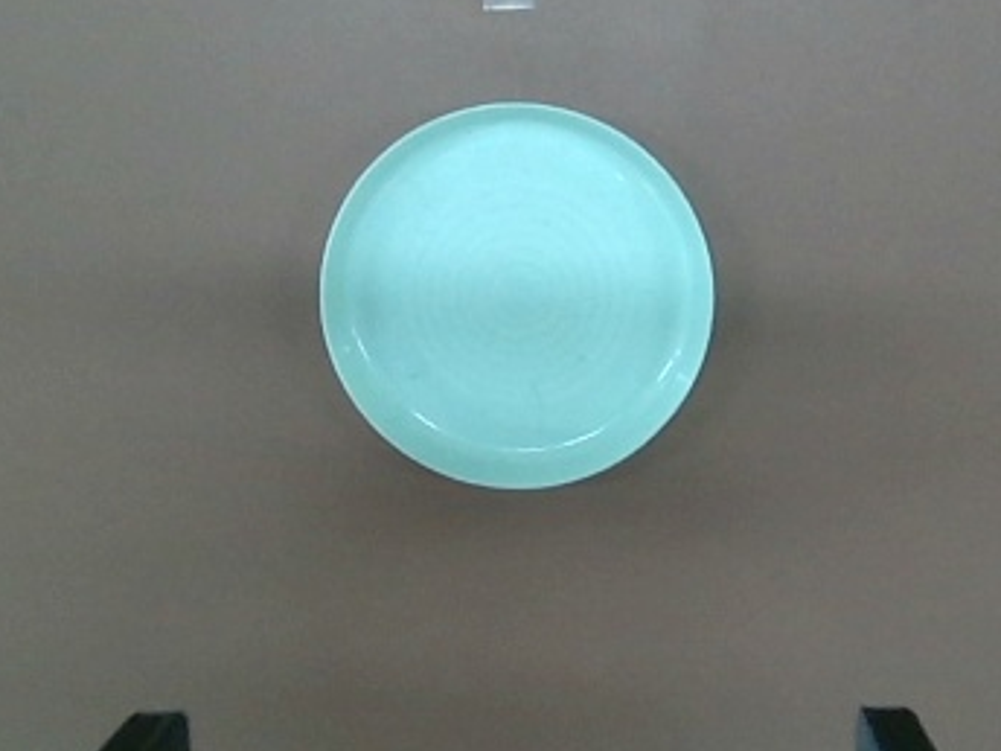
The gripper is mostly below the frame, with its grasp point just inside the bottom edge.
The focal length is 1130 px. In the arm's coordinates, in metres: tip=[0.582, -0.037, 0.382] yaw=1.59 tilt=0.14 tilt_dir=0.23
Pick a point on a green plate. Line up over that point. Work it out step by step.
Green plate: pixel (519, 295)
Spot straight below the gripper: (551, 263)
Offset right in the image: about -0.016 m
Offset up in the image: about -0.016 m
Image right, in the arm's axes = (cos(yaw), sin(yaw)) = (cos(1.59), sin(1.59)) = (-0.019, 1.000)
Image up, in the arm's axes = (-sin(yaw), cos(yaw)) = (-1.000, -0.019)
Move = offset right * image right + offset up * image up = -0.016 * (-0.019, 1.000) + (-0.016) * (-1.000, -0.019) = (0.016, -0.016) m
Goal = tip + move = (0.582, -0.037) + (0.016, -0.016) = (0.598, -0.053) m
Length of the move = sqrt(0.016^2 + (-0.016)^2) = 0.023 m
Lined up to begin with (within 0.02 m)? 0.023 >= 0.02, so no
